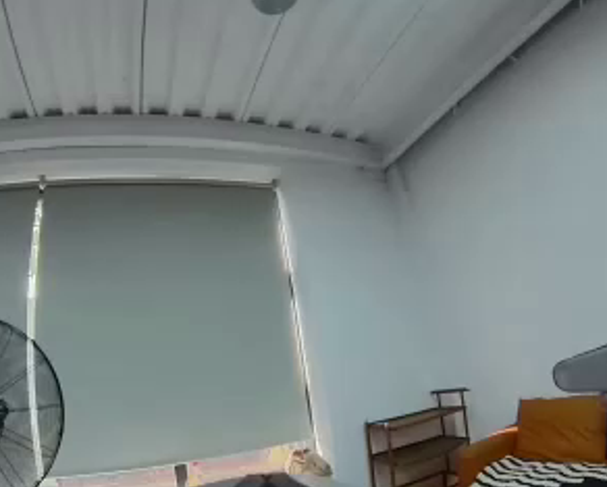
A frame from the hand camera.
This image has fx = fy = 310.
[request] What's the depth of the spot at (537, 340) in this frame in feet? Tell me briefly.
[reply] Somewhere near 5.5 ft.
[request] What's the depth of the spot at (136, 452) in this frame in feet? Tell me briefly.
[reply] Somewhere near 4.4 ft.
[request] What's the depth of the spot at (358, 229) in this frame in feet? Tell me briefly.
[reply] Somewhere near 8.2 ft.
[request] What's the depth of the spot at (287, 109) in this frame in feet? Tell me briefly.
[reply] Somewhere near 7.7 ft.
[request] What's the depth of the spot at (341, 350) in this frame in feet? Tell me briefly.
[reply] Somewhere near 6.5 ft.
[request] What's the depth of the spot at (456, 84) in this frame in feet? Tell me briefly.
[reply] Somewhere near 7.1 ft.
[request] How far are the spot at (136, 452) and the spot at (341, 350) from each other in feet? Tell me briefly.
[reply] The distance is about 4.7 ft.
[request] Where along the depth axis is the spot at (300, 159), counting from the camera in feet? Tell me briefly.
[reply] The depth is 8.3 ft.
